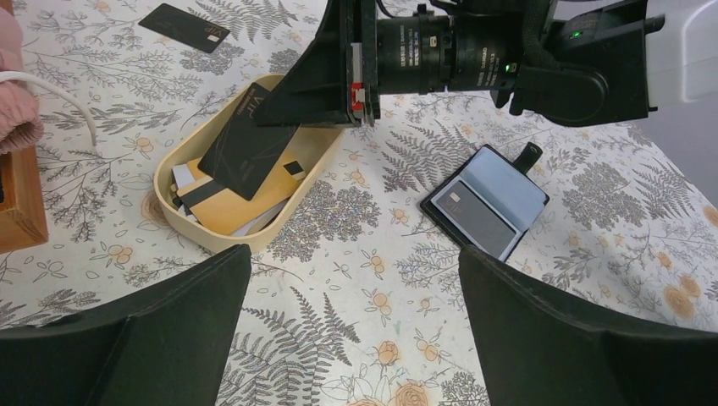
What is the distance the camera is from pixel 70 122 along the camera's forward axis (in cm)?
31.7

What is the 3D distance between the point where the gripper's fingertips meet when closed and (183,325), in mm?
72

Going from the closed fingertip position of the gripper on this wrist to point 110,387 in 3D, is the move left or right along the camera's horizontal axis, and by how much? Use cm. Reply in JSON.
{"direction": "left", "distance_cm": 4.4}

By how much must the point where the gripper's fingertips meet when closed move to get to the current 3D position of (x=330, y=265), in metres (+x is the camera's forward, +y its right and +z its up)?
(0.170, -0.024, -0.032)

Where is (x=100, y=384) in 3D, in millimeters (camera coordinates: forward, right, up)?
(64, -46, -31)

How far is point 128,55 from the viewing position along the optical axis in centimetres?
37.4

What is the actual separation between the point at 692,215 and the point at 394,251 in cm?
48.4

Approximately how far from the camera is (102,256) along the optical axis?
0.882 feet

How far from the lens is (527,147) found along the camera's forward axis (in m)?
0.448

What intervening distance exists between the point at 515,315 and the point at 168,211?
24.3 cm

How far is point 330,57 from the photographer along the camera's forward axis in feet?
0.906

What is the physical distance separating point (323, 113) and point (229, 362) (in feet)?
0.635

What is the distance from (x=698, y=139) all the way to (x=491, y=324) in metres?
0.709

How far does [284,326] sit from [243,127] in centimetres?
16.1

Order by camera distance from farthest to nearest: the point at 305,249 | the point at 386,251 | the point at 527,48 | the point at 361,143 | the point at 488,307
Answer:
the point at 361,143
the point at 386,251
the point at 305,249
the point at 527,48
the point at 488,307

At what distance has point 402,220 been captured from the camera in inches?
14.45

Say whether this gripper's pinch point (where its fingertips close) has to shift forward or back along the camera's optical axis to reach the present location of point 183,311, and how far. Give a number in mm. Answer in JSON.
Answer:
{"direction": "back", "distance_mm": 56}

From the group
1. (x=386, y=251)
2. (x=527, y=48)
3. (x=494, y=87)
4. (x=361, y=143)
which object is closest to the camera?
(x=527, y=48)

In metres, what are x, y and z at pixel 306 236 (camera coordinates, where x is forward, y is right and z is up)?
(0.327, -0.048, -0.026)

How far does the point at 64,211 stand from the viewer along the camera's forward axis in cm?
27.7

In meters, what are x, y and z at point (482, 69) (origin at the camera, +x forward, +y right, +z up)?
(0.262, 0.088, 0.099)

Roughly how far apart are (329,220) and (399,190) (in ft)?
0.286

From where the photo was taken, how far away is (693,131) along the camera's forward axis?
0.589 metres

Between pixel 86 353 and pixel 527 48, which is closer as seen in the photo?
pixel 86 353

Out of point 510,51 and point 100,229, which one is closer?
point 510,51

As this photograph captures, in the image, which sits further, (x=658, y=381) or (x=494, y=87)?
(x=494, y=87)

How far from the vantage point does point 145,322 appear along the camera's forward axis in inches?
3.03
